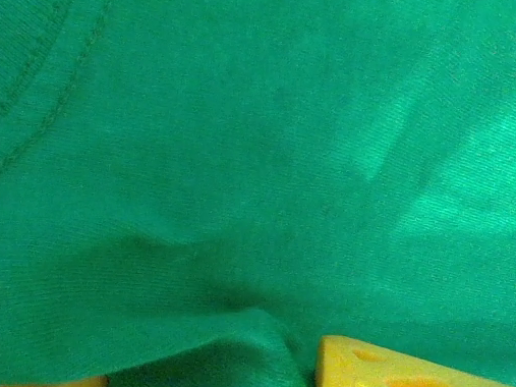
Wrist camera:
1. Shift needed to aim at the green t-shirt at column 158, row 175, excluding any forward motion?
1.1 cm left, 4.1 cm up.
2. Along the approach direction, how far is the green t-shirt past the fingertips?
1.2 cm.
